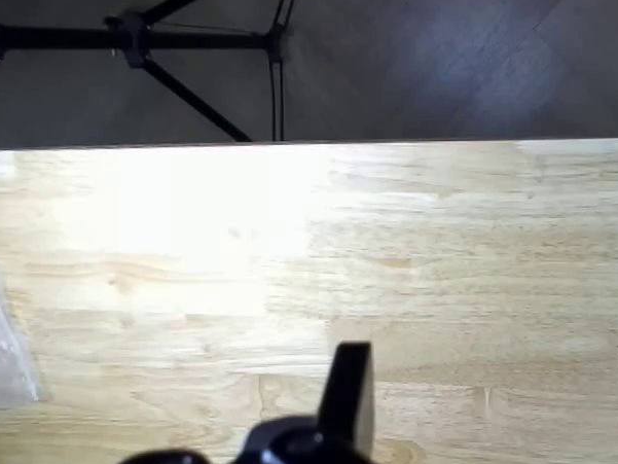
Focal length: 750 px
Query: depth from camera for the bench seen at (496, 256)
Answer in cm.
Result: 54.3
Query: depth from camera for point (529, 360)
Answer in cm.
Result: 54.9
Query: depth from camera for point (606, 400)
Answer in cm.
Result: 53.1
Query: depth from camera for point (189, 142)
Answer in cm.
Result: 160.6
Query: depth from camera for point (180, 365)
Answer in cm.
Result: 67.8
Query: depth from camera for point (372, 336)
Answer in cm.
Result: 59.8
